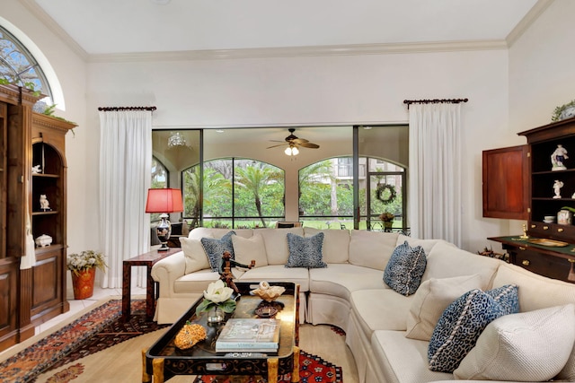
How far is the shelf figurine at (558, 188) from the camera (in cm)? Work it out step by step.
Opposite edges: (558, 180), (554, 198)
Physical size ≈ 17.7 cm
Size in the image = sqrt((558 - 554)^2 + (198 - 180)^2) = 18 px
Focal length ≈ 310 px
Distance from the camera = focal length * physical size / size in the image = 310 * 17.7 / 18 = 304.8 cm
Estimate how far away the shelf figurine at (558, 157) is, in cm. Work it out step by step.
Opposite edges: (559, 144), (559, 170)
Physical size ≈ 23.8 cm
Size in the image = 170 - 144 = 26 px
Distance from the camera = focal length * physical size / size in the image = 310 * 23.8 / 26 = 283.8 cm
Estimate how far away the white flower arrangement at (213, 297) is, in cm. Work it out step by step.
Opposite edges: (196, 308), (235, 308)
Physical size ≈ 24.6 cm
Size in the image = 235 - 196 = 39 px
Distance from the camera = focal length * physical size / size in the image = 310 * 24.6 / 39 = 195.5 cm
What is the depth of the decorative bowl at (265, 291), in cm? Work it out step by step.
Opposite edges: (250, 293), (285, 289)
Physical size ≈ 25.7 cm
Size in the image = sqrt((285 - 250)^2 + (293 - 289)^2) = 35 px
Distance from the camera = focal length * physical size / size in the image = 310 * 25.7 / 35 = 227.6 cm
